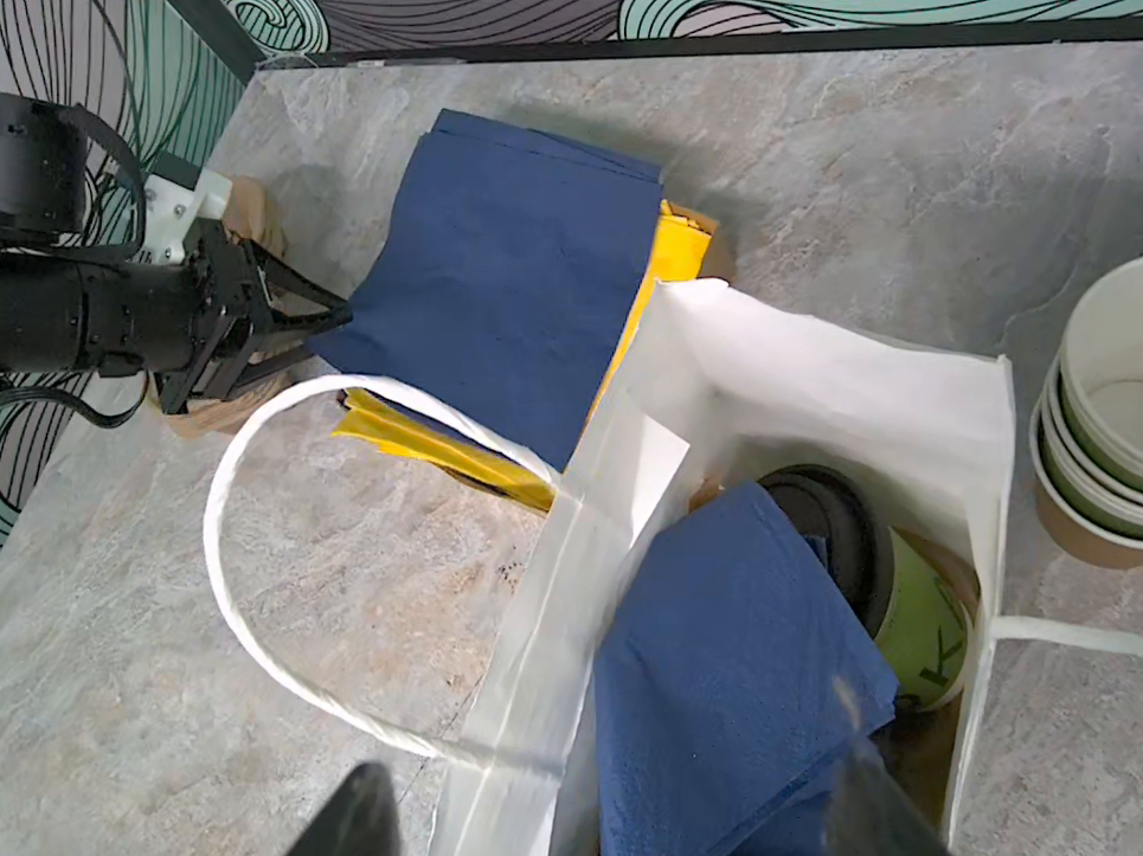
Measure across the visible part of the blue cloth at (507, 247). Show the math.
True span ≈ 19.1 cm
Endpoints: (441, 398), (557, 136)
Apparent span = √((557 - 441)² + (398 - 136)²) = 287 px
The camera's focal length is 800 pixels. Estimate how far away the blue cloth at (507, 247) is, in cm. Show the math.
Depth = focal length · true span / apparent span = 800 · 19.1 / 287 = 53.2 cm
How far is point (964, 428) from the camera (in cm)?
24.7
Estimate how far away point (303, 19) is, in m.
0.834
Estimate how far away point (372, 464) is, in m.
0.595
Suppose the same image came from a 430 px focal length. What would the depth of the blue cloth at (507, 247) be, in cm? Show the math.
Depth = focal length · true span / apparent span = 430 · 19.1 / 287 = 28.6 cm
